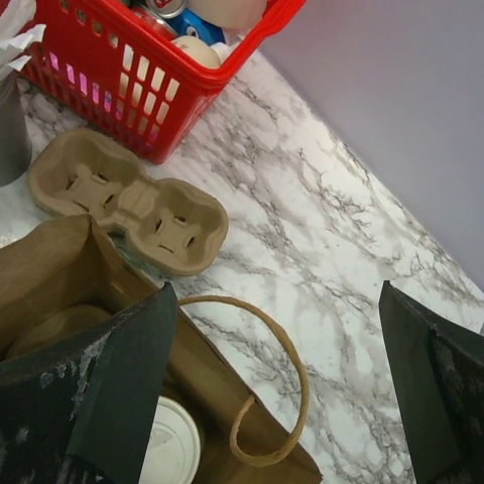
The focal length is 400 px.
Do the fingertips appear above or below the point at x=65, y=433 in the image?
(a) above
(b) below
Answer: a
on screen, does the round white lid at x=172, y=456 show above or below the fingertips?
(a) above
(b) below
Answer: b
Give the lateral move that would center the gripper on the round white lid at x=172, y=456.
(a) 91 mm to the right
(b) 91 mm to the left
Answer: b
